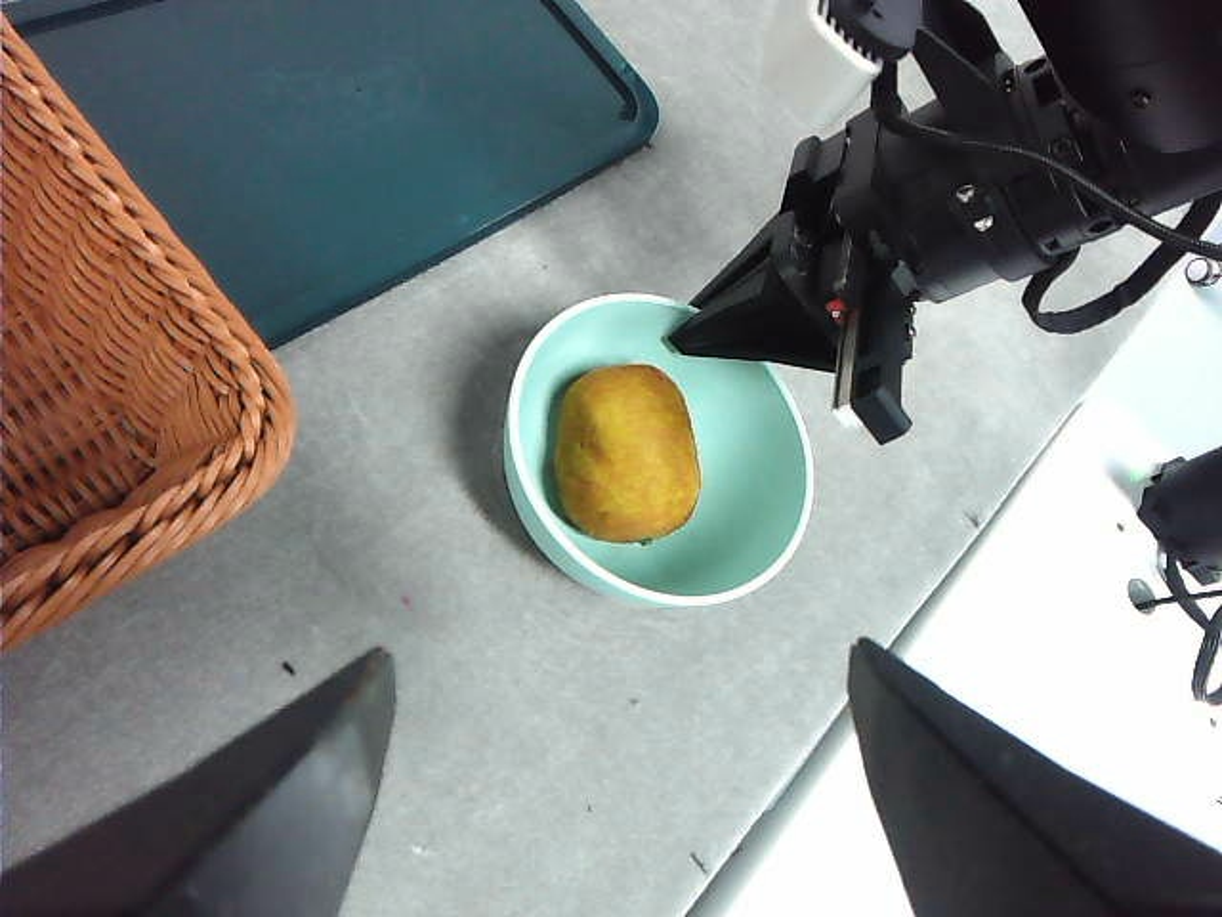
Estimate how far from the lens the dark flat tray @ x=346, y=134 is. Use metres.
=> 0.364 metres.
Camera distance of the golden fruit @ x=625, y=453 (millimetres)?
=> Roughly 312 millimetres from the viewpoint.
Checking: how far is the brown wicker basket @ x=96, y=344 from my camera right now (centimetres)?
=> About 27.7 centimetres from the camera.
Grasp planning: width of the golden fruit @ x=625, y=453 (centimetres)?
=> Maybe 5.5 centimetres.
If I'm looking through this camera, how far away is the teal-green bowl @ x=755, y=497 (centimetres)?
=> That's 34.5 centimetres.
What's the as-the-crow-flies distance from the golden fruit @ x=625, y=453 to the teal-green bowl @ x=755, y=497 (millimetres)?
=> They're about 64 millimetres apart.
